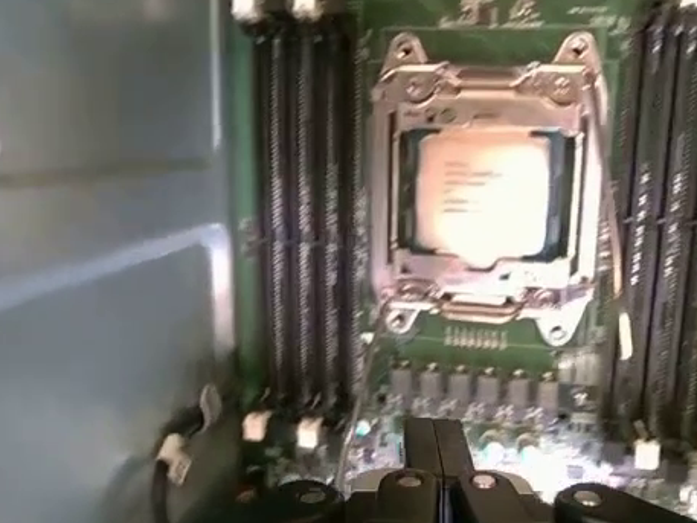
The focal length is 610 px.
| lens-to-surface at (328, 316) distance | 223 mm |
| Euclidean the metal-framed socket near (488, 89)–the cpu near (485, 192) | 33 mm |
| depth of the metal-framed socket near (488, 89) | 189 mm |
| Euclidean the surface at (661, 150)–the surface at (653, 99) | 16 mm |
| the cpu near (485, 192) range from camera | 193 mm |
